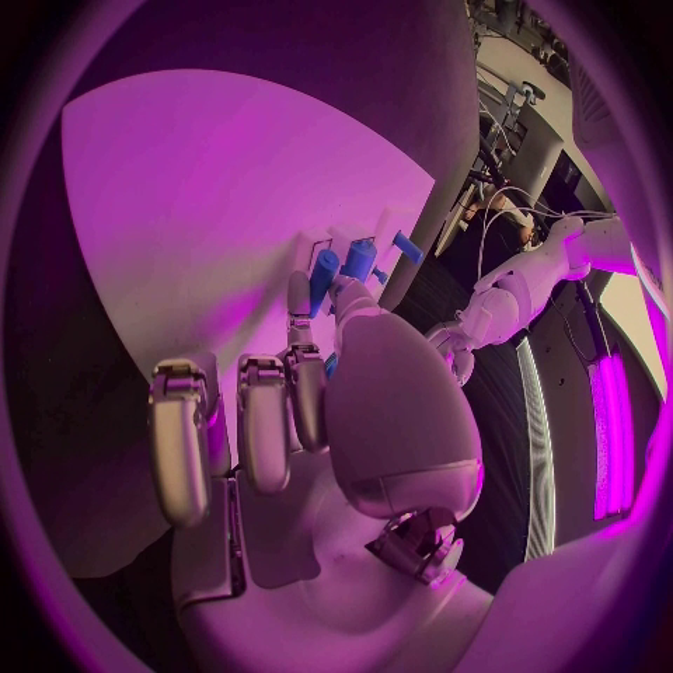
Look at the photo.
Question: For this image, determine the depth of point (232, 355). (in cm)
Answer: 14.0 cm or so.

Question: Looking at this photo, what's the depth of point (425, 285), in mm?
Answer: 1837 mm, roughly.

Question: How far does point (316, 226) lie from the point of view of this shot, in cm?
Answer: Maybe 13.0 cm.

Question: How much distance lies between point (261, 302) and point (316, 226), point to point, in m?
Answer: Just about 0.060 m.

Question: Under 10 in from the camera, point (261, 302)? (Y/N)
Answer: Y

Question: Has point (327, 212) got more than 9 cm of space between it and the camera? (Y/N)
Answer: Y

